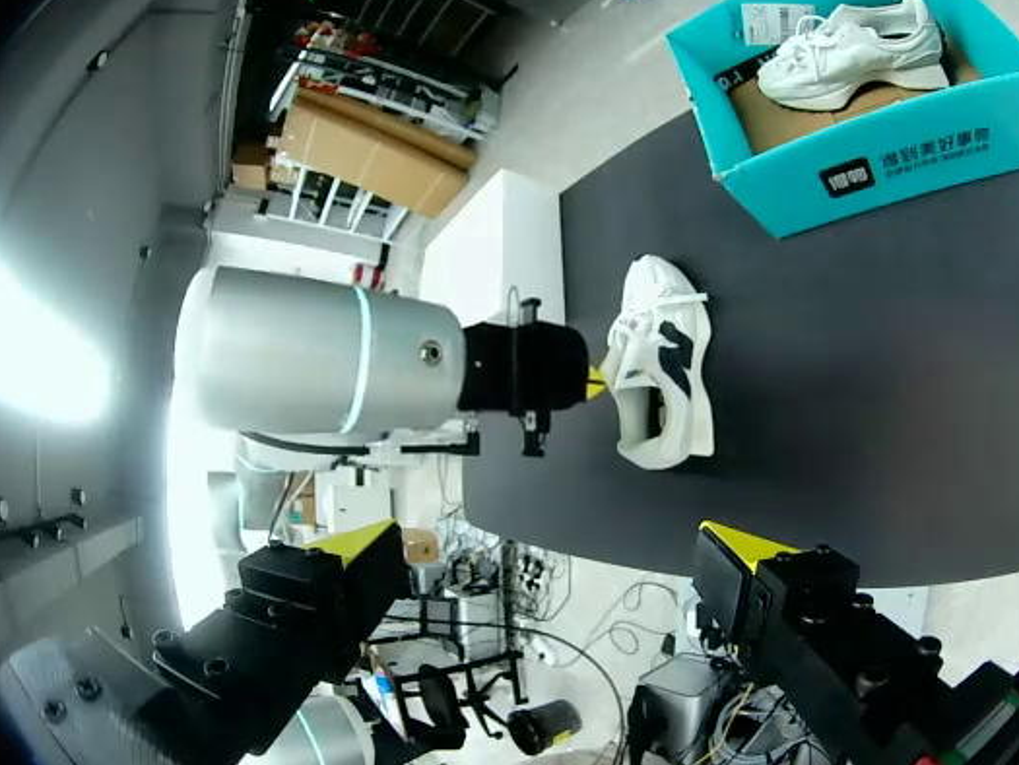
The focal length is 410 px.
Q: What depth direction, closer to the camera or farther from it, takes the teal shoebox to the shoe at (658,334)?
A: Farther.
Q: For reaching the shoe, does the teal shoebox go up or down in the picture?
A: Down.
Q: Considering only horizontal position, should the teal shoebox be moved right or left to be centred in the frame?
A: Left.
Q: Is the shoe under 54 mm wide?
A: No.
